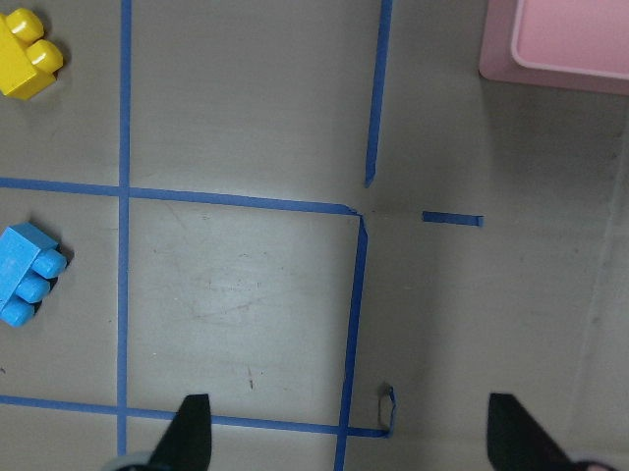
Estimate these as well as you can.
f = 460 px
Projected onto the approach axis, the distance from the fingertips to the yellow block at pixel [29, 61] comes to 26.3 centimetres.
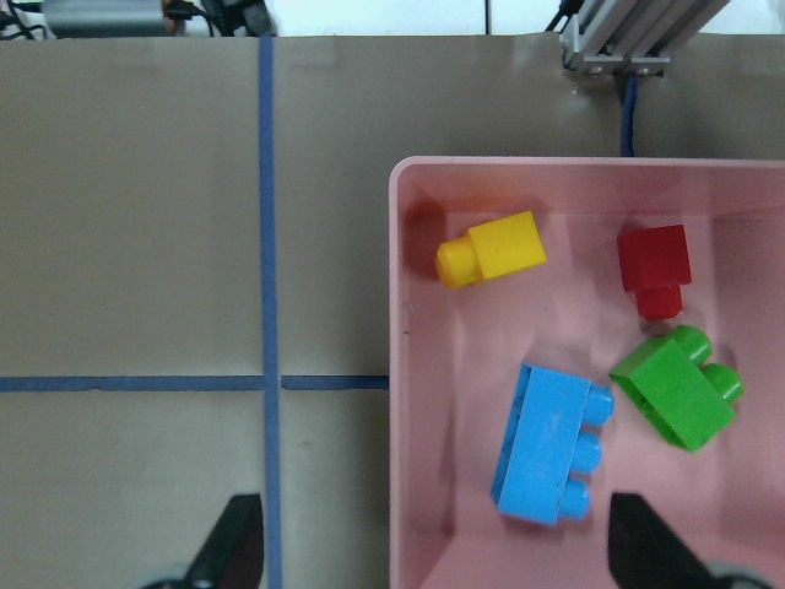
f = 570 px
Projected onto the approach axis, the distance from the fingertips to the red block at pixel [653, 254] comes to 21.0 centimetres.
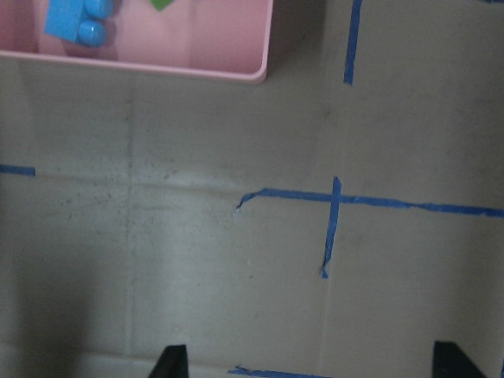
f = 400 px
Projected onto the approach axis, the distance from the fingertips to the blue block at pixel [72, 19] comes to 29.8 centimetres.
